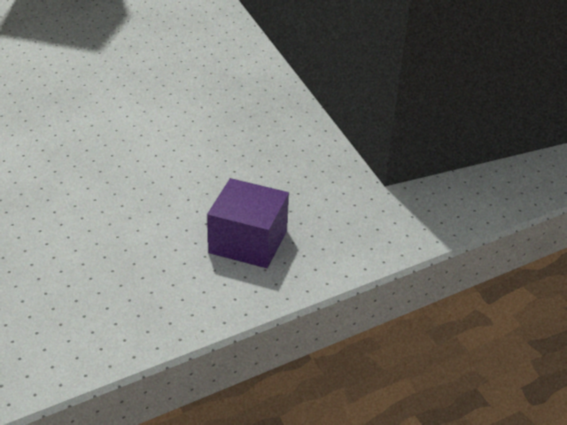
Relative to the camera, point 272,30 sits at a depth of 0.518 m.
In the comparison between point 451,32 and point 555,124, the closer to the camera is point 451,32.
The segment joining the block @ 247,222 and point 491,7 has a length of 0.140 m.
